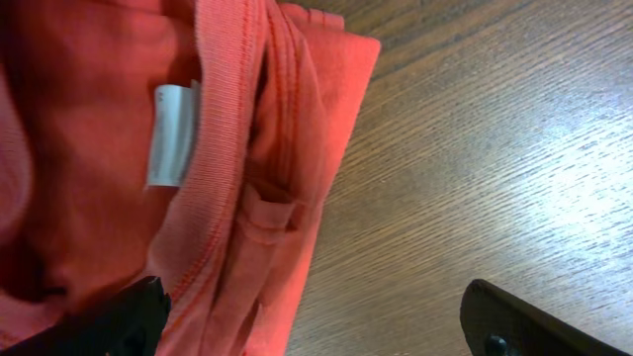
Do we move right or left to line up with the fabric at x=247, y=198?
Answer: Left.
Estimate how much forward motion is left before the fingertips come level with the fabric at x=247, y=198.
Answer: 2.4 cm.
